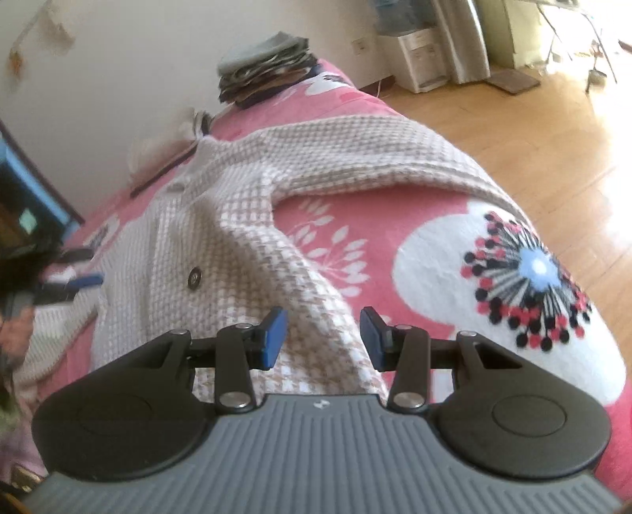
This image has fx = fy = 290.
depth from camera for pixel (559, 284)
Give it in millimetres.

177

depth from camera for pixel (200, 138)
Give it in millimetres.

705

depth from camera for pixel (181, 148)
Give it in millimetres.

684

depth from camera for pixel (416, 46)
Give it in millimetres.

1173

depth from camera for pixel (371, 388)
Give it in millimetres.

174

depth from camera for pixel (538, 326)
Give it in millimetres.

164

